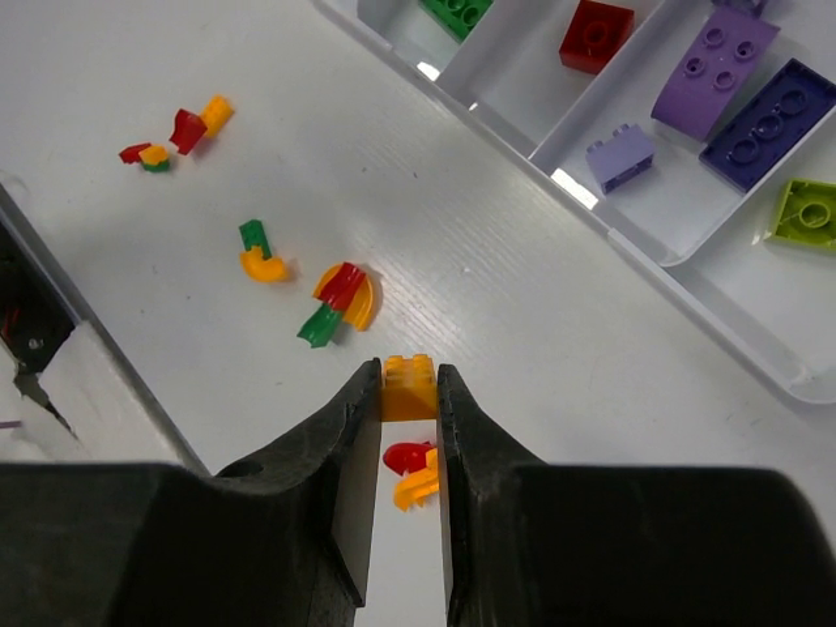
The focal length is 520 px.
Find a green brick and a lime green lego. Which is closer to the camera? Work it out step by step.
Green brick: at (254, 235), depth ≈ 40.3 cm
Lime green lego: at (805, 218), depth ≈ 26.1 cm
Compare the depths: 26.1 < 40.3
Answer: lime green lego
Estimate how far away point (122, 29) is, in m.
0.47
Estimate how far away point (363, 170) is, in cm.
37.7
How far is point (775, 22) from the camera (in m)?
0.28
